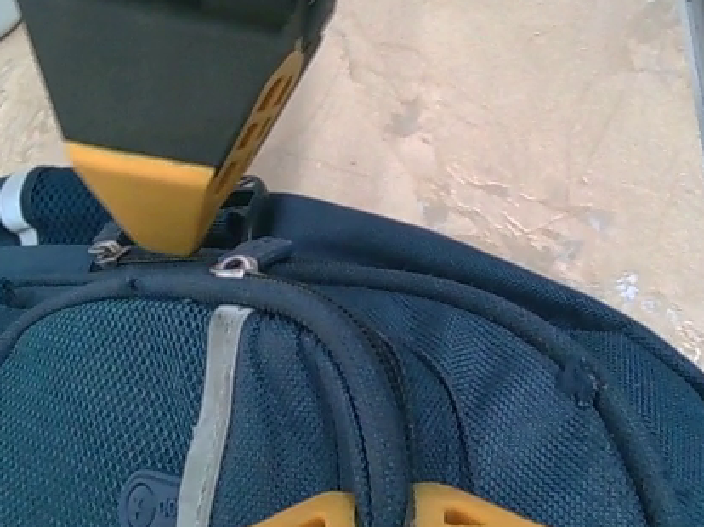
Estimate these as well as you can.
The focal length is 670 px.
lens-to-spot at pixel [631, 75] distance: 11.0 inches
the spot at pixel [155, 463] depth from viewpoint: 5.2 inches
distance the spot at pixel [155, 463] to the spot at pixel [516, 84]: 9.2 inches
